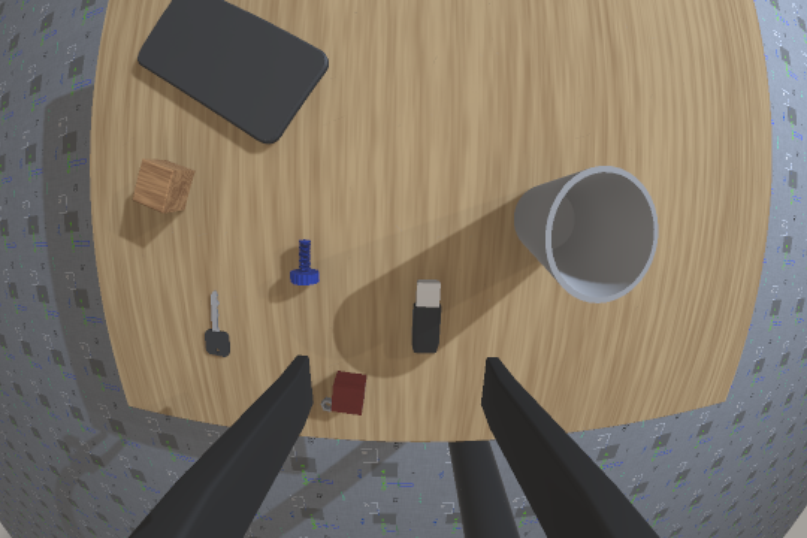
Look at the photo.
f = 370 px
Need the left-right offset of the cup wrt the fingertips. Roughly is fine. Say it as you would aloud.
one hundred twenty-three millimetres right
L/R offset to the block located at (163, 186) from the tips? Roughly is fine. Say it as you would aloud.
one hundred fifty-two millimetres left
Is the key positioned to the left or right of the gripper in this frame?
left
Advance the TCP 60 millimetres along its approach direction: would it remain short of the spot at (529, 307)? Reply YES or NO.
YES
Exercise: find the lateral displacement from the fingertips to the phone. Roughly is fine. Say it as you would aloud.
one hundred ten millimetres left
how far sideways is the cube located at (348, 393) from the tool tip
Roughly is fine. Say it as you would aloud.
thirty-four millimetres left
